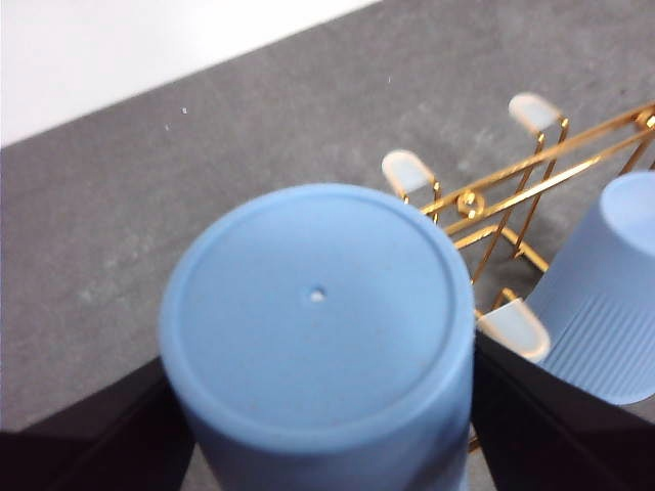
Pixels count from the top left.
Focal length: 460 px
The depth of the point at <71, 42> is 44cm.
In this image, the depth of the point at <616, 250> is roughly 20cm.
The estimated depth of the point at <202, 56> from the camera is 52cm.
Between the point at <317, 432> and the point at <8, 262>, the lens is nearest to the point at <317, 432>.
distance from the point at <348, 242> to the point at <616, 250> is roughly 16cm
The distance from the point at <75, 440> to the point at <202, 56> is 52cm.
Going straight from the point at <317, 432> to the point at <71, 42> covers 50cm.
